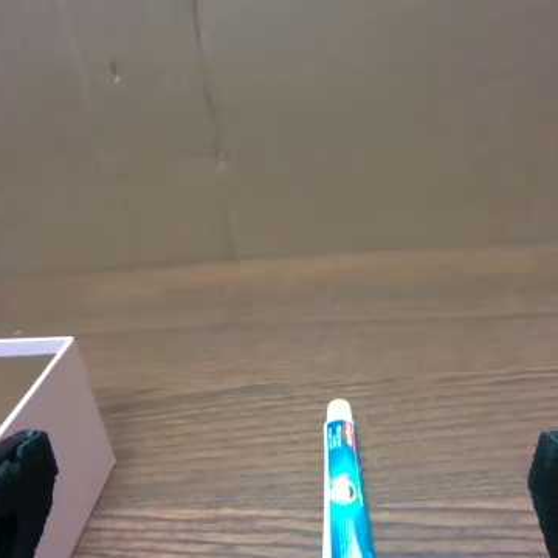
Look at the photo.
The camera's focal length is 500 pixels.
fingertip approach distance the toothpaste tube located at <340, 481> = 14.7 cm
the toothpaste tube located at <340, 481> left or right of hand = Right
